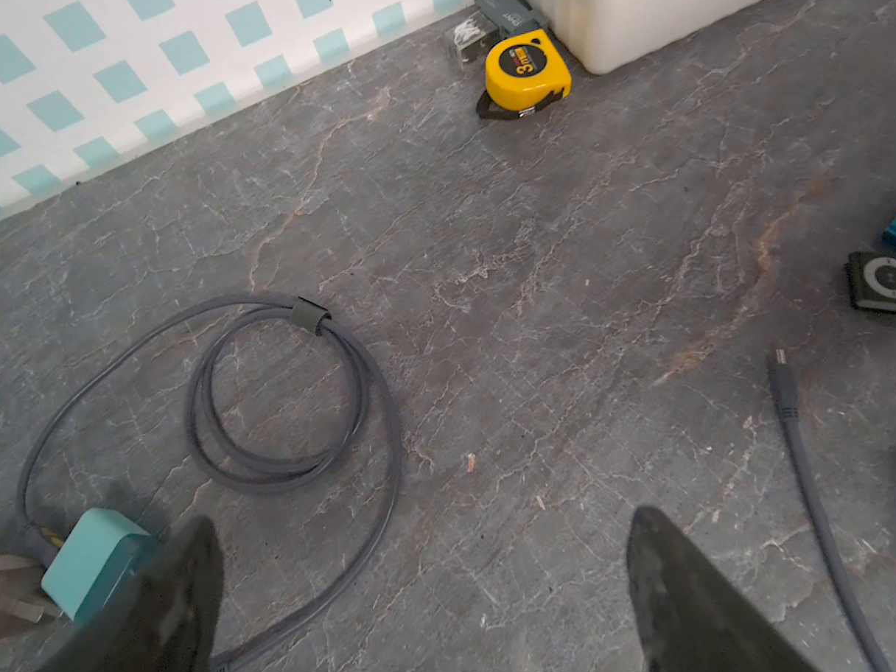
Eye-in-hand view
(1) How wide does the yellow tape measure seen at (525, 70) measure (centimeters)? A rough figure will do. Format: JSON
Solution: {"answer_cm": 6}
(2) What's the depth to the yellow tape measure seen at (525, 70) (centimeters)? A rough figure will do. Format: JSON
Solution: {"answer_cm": 36}
